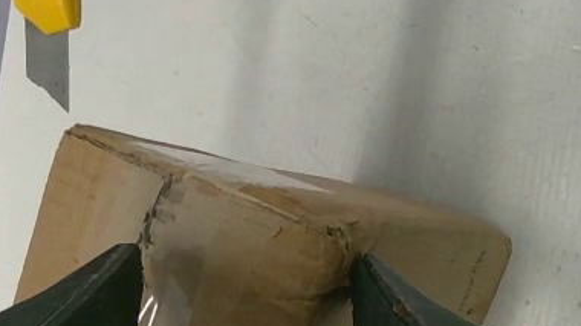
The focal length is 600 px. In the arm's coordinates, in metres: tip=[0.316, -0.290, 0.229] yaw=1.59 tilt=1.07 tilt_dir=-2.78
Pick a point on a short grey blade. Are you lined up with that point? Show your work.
Short grey blade: at (48, 51)
Going straight down, the gripper lands at: (259, 263)
Gap right in the image: about -0.061 m
Gap up in the image: about 0.060 m
Image right, in the arm's axes = (cos(yaw), sin(yaw)) = (cos(1.59), sin(1.59)) = (-0.019, 1.000)
Image up, in the arm's axes = (-sin(yaw), cos(yaw)) = (-1.000, -0.019)
Move = gap right * image right + gap up * image up = -0.061 * (-0.019, 1.000) + 0.060 * (-1.000, -0.019) = (-0.059, -0.062) m
Goal = tip + move = (0.316, -0.290) + (-0.059, -0.062) = (0.257, -0.352) m
Length of the move = sqrt((-0.059)^2 + (-0.062)^2) = 0.086 m
Lined up (within 0.02 m)? 0.086 >= 0.02, so no
